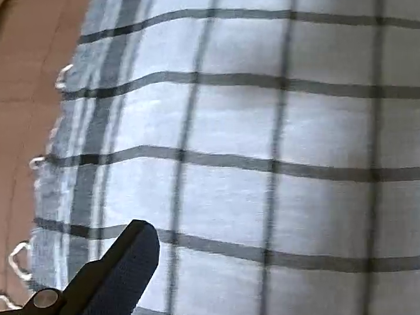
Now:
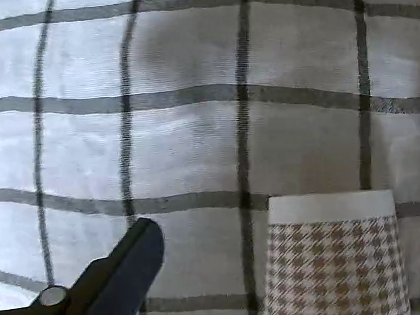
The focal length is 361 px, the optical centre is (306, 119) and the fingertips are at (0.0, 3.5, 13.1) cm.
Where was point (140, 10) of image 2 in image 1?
[386, 24]
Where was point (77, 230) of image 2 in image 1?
[317, 196]
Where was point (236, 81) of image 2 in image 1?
out of view
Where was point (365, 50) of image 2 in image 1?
out of view
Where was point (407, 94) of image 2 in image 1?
out of view
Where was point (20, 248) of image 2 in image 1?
[233, 213]
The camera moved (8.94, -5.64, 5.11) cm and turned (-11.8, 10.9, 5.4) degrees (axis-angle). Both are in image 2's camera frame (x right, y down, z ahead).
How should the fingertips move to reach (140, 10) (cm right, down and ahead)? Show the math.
In image 1: (386, 24)
Lens distortion: too large to triangulate
Estimated depth ≈ 17.2 cm
Right of the camera ≈ -8.9 cm
Down from the camera ≈ -5.8 cm
From the fingertips = (right, down, depth) - fingertips = (-8.9, -5.8, 17.2) - (0.0, 3.5, 13.1) = (-8.9, -9.3, 4.1) cm
Between the fingers? no
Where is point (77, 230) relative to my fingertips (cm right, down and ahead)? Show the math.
In image 1: (317, 196)
Lens distortion: too large to triangulate
Estimated depth ≈ 15.7 cm
Right of the camera ≈ -12.1 cm
Down from the camera ≈ 5.9 cm
From the fingertips = (right, down, depth) - fingertips = (-12.1, 5.9, 15.7) - (0.0, 3.5, 13.1) = (-12.1, 2.4, 2.6) cm
Between the fingers? no
